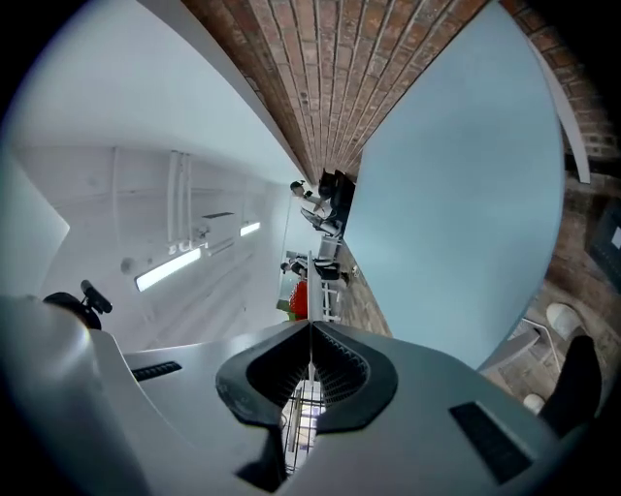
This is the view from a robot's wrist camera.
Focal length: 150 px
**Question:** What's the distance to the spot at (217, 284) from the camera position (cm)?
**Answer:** Approximately 351.0cm.

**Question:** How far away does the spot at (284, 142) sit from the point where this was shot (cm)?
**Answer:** Approximately 112.2cm.

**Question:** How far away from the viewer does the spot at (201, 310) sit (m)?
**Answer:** Approximately 2.876m.

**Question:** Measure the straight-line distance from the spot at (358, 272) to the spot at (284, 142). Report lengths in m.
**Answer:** Approximately 2.529m.

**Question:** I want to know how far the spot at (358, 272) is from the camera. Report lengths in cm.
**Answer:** Approximately 284.5cm.

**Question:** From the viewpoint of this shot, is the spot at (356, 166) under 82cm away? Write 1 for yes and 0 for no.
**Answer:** 0

